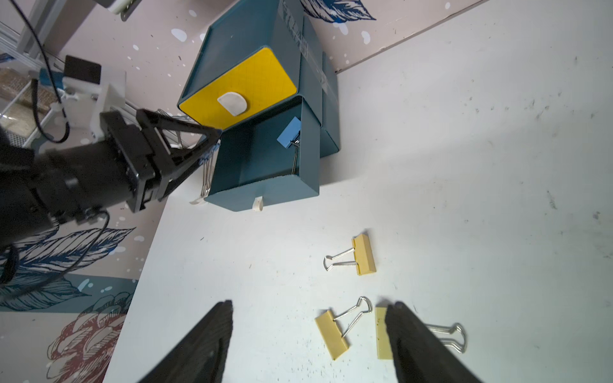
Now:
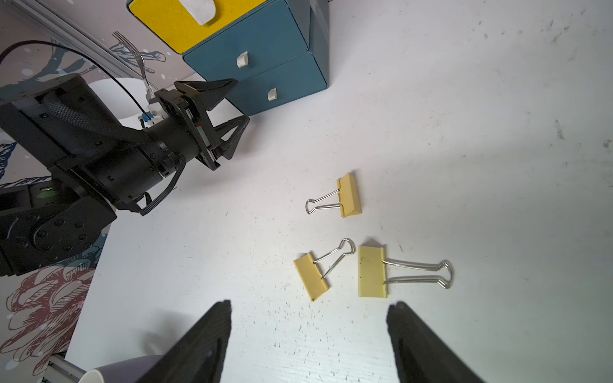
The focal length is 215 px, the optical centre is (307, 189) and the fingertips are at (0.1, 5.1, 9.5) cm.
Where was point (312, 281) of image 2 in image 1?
[332, 339]
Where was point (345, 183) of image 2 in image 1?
[359, 242]
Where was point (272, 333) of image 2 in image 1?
out of view
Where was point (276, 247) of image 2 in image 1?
[297, 302]
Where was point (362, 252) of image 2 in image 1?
[379, 313]
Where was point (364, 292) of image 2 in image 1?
[383, 354]
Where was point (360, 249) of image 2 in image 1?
[376, 310]
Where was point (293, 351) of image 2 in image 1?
out of view
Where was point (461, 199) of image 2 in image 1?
[468, 263]
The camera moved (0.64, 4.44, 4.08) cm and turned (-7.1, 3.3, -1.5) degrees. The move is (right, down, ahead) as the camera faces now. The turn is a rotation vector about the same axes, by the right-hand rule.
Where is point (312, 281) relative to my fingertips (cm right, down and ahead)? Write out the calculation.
In image 1: (332, 339)
Lens distortion: small, but non-square pixels can throw off triangulation
Depth ≈ 27.4 cm
Right of the camera ≈ 0.6 cm
Down from the camera ≈ 10.9 cm
From the fingertips = (right, down, depth) - fingertips = (0.6, 10.9, 27.4) - (0.1, 5.1, 9.5) = (0.5, 5.8, 17.9) cm
Between the fingers? no
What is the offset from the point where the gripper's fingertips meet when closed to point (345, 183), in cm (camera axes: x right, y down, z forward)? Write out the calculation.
In image 1: (359, 242)
Lens distortion: small, but non-square pixels can throw off triangulation
Depth ≈ 29.5 cm
Right of the camera = (x - centre x) * depth / focal length = (345 - 307) * 29.5 / 215 = 5.2 cm
Down from the camera = (y - centre y) * depth / focal length = (183 - 189) * 29.5 / 215 = -0.8 cm
From the fingertips = (right, down, depth) - fingertips = (5.2, -0.8, 29.5) - (0.1, 5.1, 9.5) = (5.1, -5.9, 20.0) cm
Between the fingers? no
